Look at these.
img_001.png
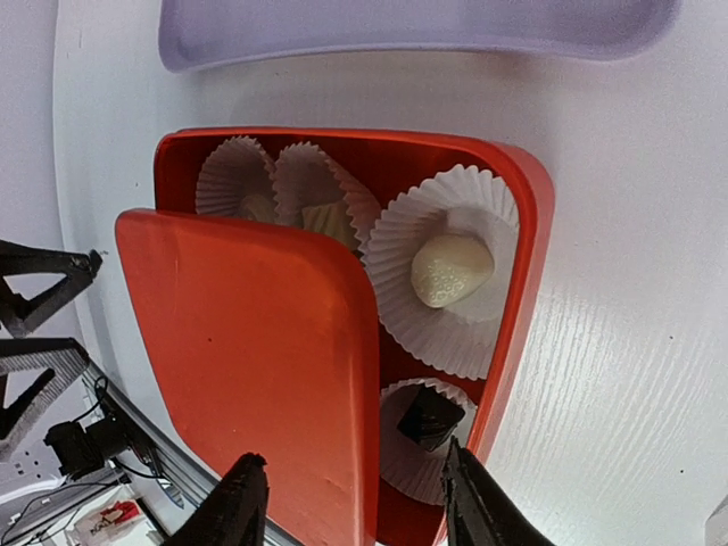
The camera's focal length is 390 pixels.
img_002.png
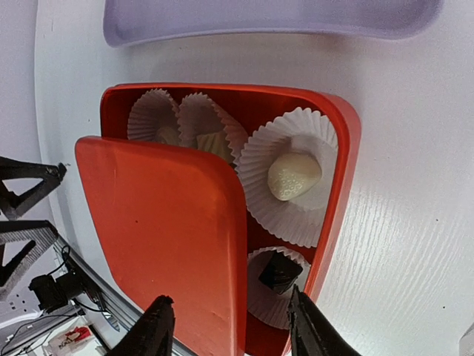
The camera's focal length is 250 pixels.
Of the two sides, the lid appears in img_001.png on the left.
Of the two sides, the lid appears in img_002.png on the left.
